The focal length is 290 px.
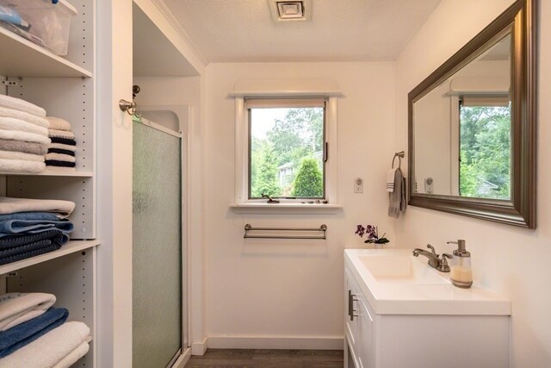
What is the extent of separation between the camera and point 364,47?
199 cm

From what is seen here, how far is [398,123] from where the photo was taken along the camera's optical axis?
6.97ft

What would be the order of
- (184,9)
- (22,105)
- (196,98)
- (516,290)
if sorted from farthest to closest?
(196,98) > (184,9) > (516,290) > (22,105)

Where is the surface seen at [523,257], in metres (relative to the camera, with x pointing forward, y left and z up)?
(0.97, -0.84, -0.25)

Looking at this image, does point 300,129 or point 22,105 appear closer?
point 22,105

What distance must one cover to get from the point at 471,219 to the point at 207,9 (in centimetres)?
168

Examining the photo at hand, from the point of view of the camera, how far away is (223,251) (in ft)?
7.38

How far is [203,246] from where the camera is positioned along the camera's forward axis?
221 centimetres

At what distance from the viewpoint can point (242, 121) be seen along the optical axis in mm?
2225

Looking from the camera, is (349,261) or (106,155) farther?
(349,261)

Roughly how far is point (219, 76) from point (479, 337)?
2177 millimetres

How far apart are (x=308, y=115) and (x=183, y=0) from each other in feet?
3.77

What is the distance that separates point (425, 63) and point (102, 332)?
2.09 metres

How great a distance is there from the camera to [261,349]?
222cm

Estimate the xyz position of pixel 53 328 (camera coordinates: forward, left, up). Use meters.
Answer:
(0.91, 0.71, -0.46)

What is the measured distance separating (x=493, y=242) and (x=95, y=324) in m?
1.56

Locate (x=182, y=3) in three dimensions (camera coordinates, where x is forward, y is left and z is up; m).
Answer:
(1.51, 0.49, 0.95)

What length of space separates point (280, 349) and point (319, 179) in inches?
53.0

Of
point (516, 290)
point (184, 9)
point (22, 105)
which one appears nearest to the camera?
point (22, 105)

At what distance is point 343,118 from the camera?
220cm

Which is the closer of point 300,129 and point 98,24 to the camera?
point 98,24

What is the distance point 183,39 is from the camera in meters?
1.82

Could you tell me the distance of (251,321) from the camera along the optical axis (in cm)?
225
